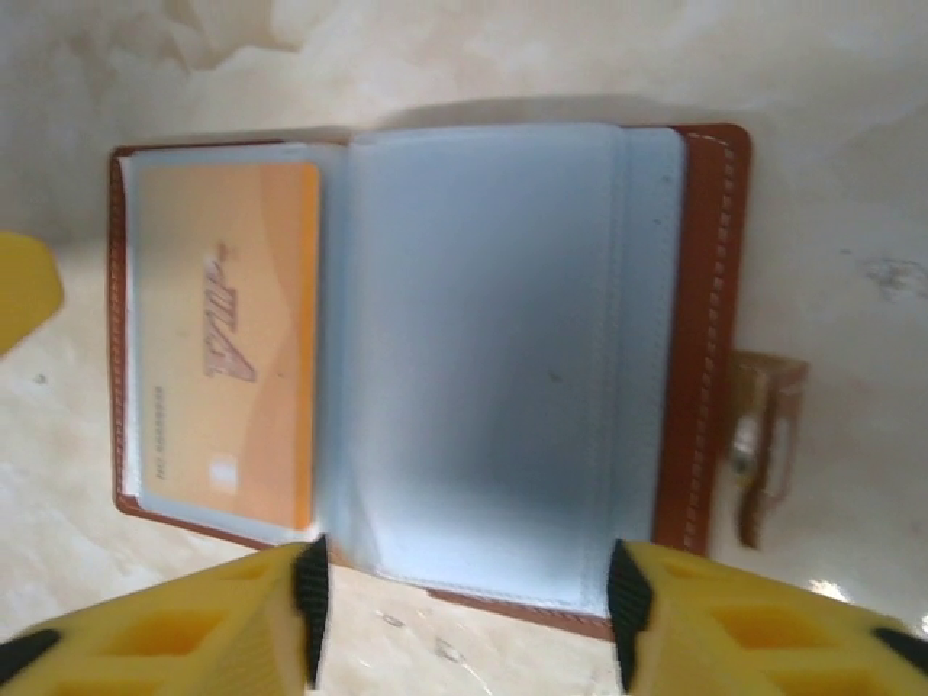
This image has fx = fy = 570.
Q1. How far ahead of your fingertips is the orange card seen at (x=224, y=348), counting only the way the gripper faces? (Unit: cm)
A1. 5.7 cm

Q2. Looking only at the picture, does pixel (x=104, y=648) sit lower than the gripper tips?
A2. Yes

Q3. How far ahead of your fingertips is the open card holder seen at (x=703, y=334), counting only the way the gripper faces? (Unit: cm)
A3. 2.9 cm

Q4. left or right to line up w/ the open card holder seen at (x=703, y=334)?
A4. Right

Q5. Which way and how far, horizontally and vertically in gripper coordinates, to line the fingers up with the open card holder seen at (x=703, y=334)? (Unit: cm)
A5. Right by 4.5 cm / up by 2.9 cm

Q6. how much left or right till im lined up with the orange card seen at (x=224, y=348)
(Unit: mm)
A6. Left by 59 mm

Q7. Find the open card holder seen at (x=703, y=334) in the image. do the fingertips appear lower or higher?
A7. Lower

